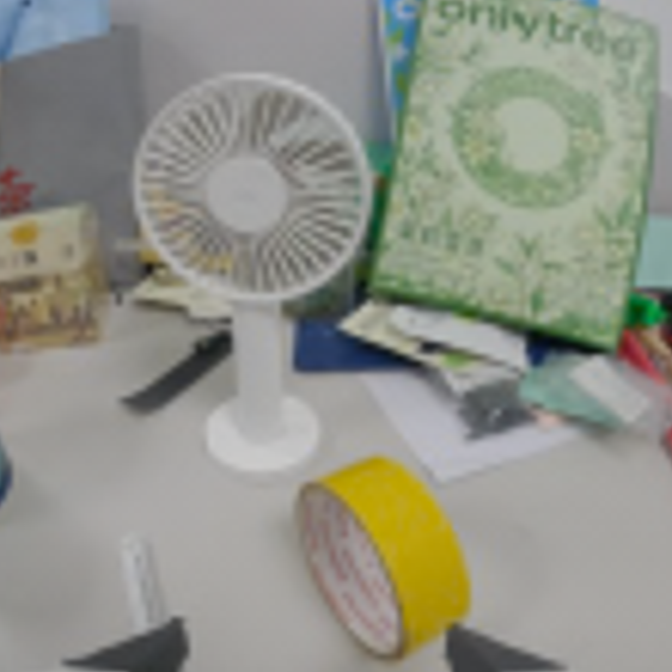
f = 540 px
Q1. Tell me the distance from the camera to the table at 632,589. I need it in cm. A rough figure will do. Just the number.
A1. 24

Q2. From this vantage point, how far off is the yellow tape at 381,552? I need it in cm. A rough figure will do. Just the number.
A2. 17

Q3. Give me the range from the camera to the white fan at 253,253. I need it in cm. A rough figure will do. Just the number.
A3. 24

